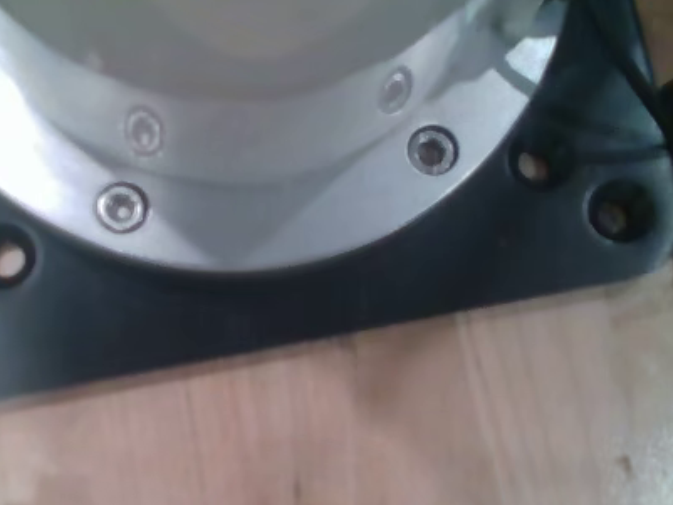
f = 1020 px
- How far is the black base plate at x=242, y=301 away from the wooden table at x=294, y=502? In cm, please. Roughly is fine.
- 4 cm
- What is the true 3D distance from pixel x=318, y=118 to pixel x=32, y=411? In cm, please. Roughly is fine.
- 7 cm
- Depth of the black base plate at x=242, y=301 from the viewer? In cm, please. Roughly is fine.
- 18 cm
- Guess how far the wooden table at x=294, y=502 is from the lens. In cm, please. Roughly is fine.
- 18 cm
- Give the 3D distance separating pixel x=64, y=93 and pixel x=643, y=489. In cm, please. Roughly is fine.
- 12 cm
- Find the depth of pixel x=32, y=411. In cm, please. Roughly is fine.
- 18 cm
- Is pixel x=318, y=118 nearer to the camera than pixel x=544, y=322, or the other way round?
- pixel x=318, y=118
